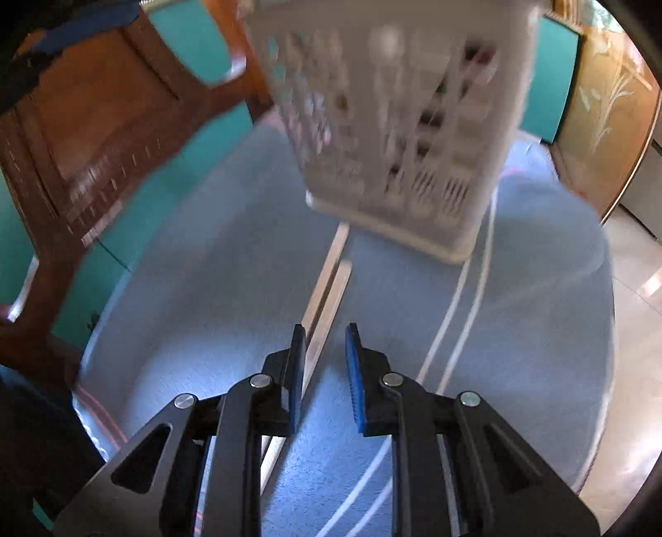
Which of the blue table located at (207, 269) and the white slotted utensil basket located at (397, 124) is at the front, depth-wise? Answer in JSON.
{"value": "white slotted utensil basket"}
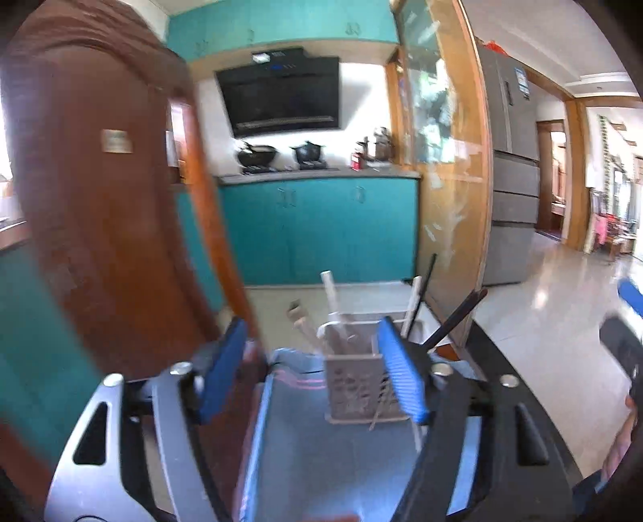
Which of the spot at (258, 315) and the utensil caddy located at (356, 385) is at the front, depth-wise? Answer in JSON.
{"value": "utensil caddy located at (356, 385)"}
